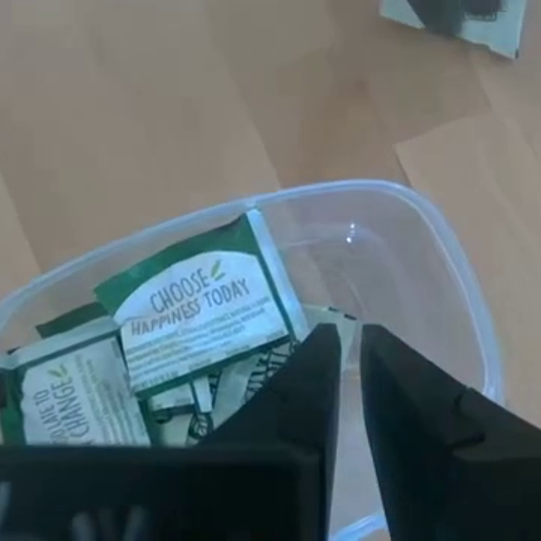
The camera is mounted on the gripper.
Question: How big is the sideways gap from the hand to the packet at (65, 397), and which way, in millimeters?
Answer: left: 77 millimeters

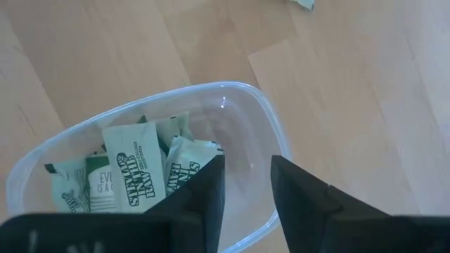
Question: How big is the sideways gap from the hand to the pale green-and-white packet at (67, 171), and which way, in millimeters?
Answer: left: 100 millimeters

